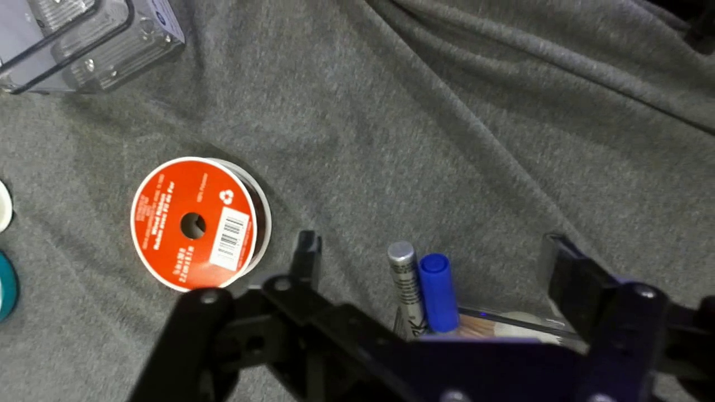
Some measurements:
distance from camera to the red ribbon spool at column 174, row 223? Report lengths in inches. -> 12.2
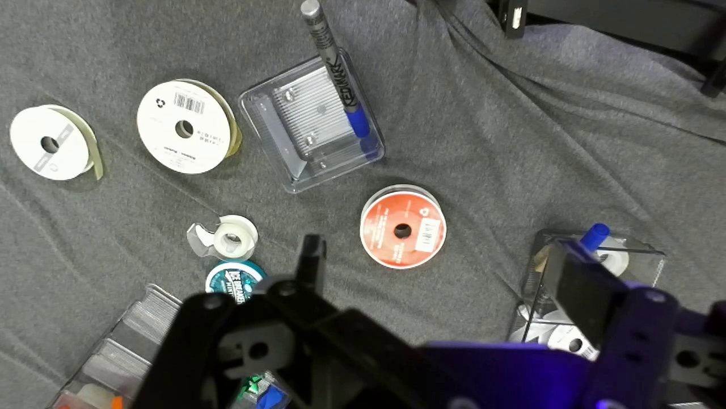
distance from camera to pixel column 574, row 146? Report lengths in inches. -> 18.6
